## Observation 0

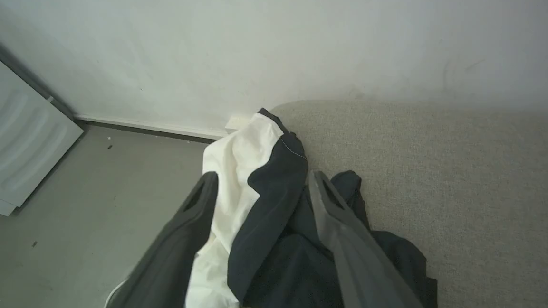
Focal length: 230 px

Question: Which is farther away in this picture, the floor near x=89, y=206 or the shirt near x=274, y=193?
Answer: The floor.

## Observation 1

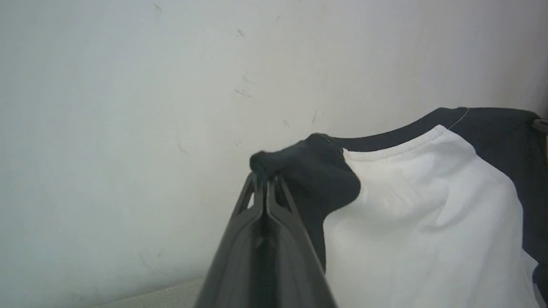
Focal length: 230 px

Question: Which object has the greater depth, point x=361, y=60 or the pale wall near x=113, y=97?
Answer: Point x=361, y=60.

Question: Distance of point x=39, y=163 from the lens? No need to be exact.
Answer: 0.36 m.

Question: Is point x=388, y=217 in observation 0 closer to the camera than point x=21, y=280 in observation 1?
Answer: Yep.

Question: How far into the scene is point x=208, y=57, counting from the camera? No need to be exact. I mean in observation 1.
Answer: 0.36 m.

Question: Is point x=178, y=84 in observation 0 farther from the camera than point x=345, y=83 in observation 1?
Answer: Yep.

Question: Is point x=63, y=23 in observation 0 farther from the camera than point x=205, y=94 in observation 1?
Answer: Yep.

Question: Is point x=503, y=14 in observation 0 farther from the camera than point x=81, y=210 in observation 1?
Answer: Nope.

